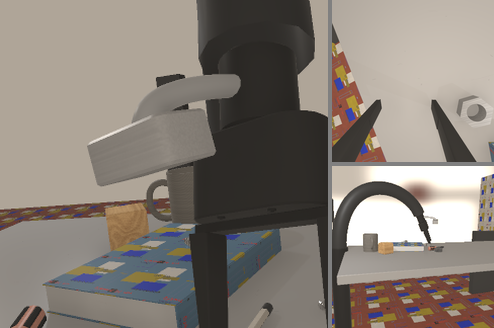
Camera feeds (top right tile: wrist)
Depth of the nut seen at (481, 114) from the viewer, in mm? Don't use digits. one hundred sixteen millimetres
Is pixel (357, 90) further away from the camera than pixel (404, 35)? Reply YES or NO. YES
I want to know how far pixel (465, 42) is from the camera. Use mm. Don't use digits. one hundred twenty-nine millimetres
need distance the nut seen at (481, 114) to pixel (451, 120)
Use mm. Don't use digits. thirty-seven millimetres
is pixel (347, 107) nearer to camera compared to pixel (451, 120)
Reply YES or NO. NO
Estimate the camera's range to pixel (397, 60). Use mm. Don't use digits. one hundred forty-six millimetres
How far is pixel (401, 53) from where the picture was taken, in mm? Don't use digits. one hundred forty-five millimetres
